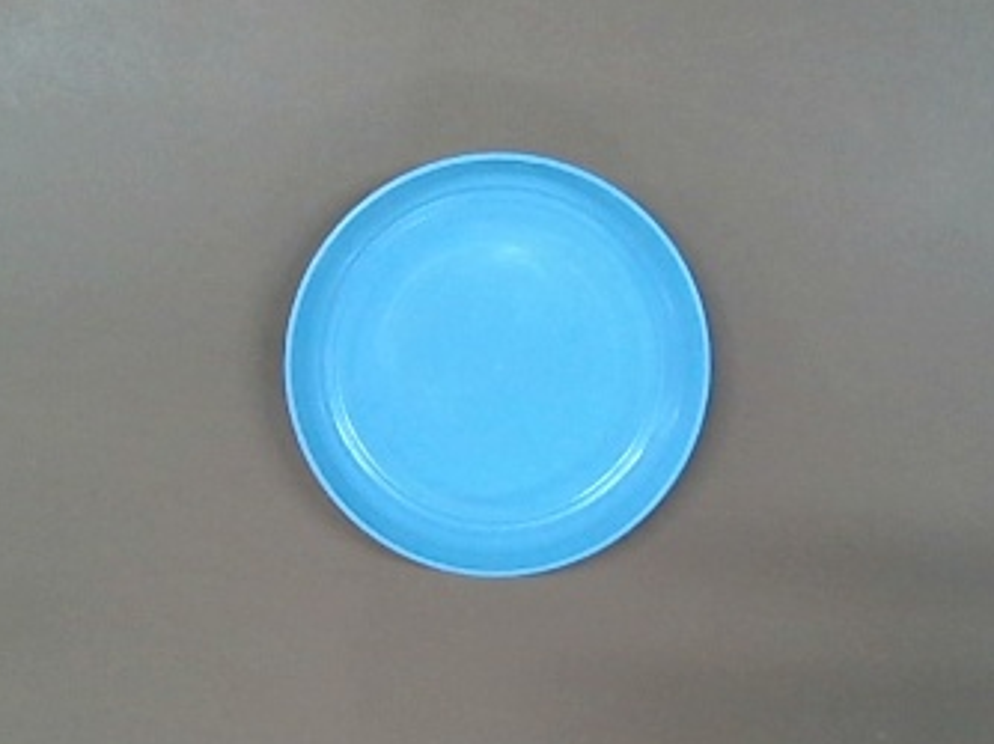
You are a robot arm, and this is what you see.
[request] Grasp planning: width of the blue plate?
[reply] about 19.9cm
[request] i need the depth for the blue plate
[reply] about 55.5cm
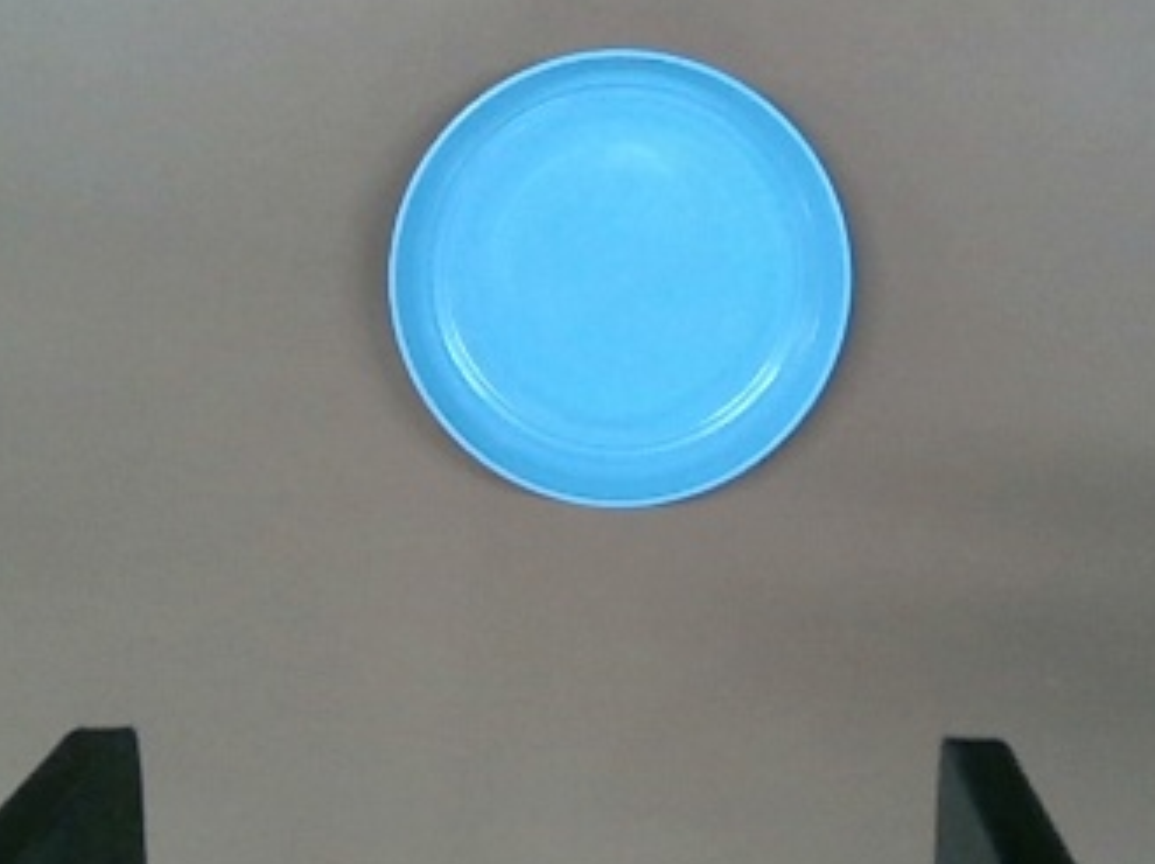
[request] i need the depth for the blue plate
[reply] about 60.0cm
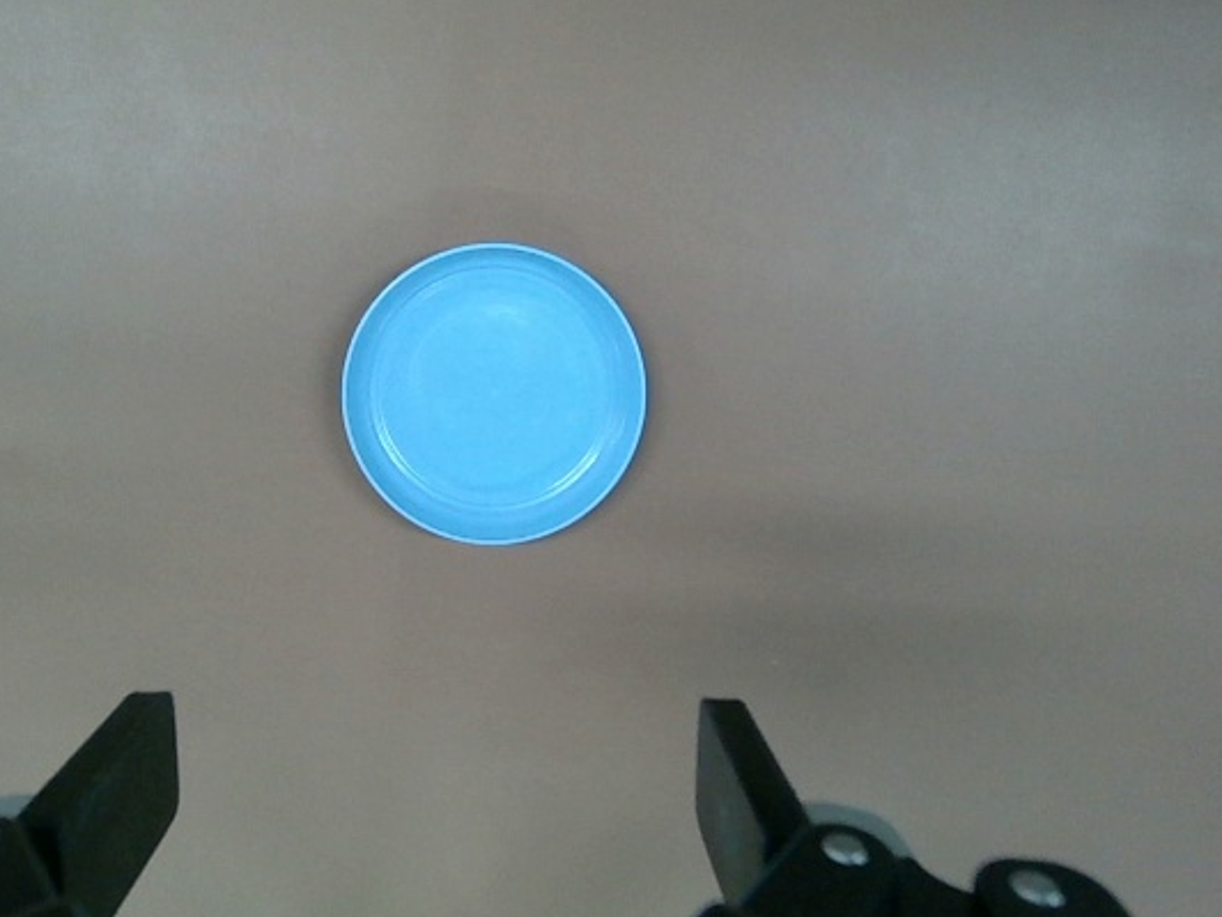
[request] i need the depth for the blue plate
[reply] about 59.8cm
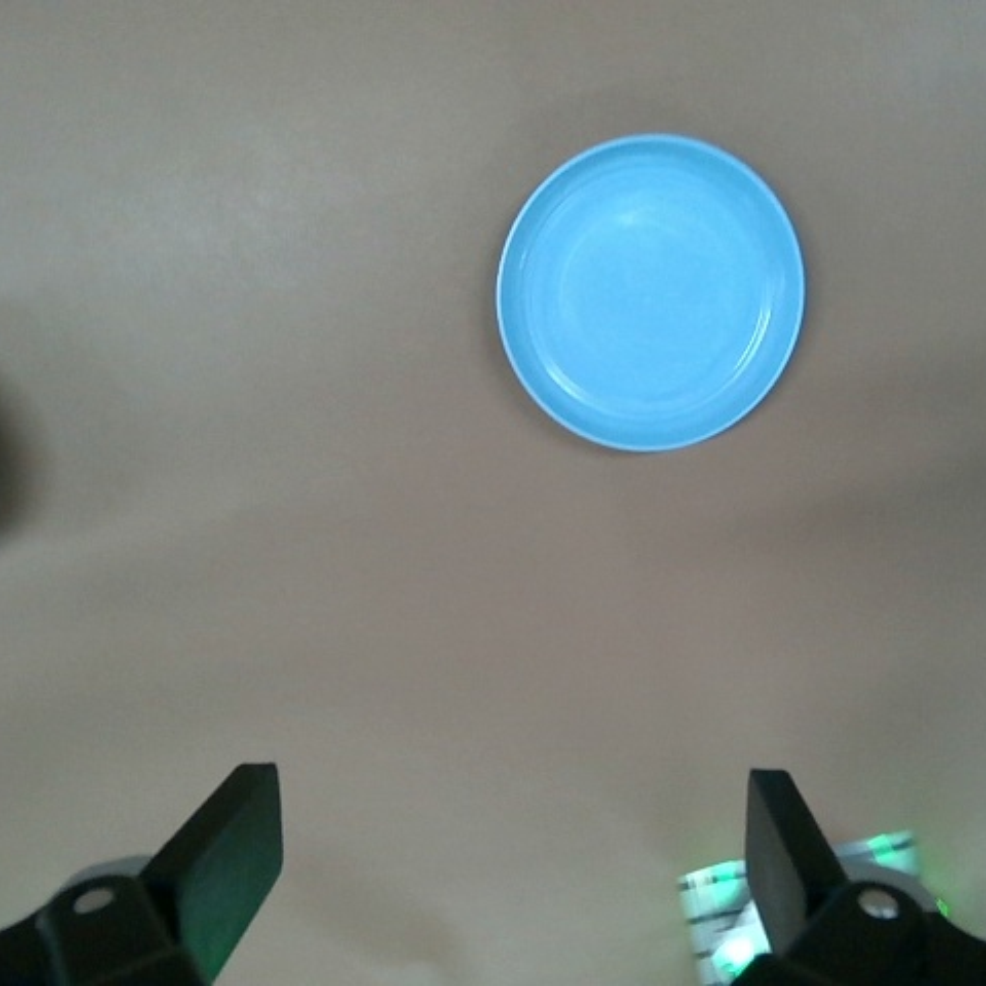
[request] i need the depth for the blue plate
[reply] about 52.8cm
